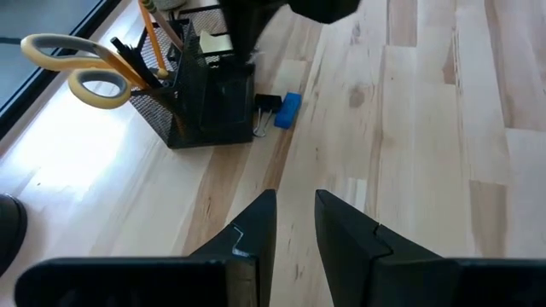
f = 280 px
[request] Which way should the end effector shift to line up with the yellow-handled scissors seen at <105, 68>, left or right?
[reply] Confirmed: left.
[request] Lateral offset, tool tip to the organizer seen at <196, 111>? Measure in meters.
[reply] Approximately 0.098 meters left.
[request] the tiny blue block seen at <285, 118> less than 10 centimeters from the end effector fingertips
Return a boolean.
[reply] False
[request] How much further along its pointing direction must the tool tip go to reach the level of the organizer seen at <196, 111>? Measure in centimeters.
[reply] 20.9 centimeters in the pointing direction.
